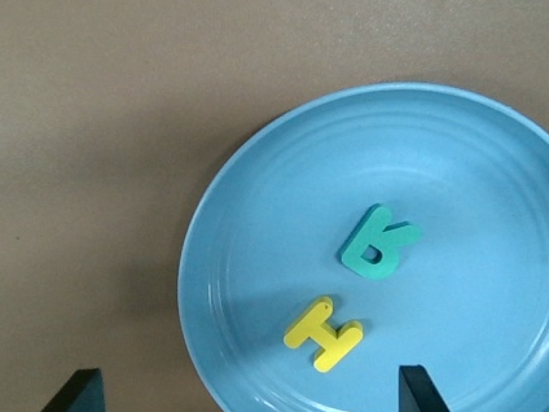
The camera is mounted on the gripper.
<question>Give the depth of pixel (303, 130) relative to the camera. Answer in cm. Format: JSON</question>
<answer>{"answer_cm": 22.1}</answer>
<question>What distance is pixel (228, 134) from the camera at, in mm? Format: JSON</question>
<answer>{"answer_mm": 237}</answer>
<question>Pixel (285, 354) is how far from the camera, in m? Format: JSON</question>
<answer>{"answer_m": 0.260}</answer>
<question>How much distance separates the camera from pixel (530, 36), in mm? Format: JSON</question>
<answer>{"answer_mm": 216}</answer>
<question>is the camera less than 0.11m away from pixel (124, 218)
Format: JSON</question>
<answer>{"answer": false}</answer>
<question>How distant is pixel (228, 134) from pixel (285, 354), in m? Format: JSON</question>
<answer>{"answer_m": 0.116}</answer>
